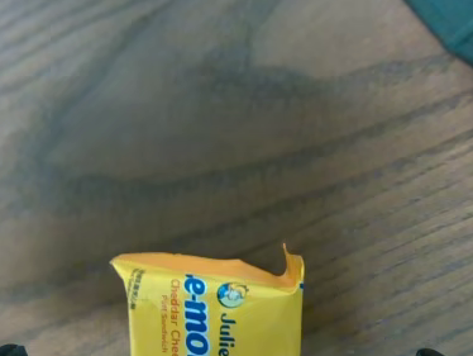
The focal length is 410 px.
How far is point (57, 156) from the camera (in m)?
0.15
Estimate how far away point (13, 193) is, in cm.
15.7
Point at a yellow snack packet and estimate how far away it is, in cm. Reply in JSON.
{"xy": [214, 309], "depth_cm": 10.9}
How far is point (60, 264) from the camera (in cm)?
15.1
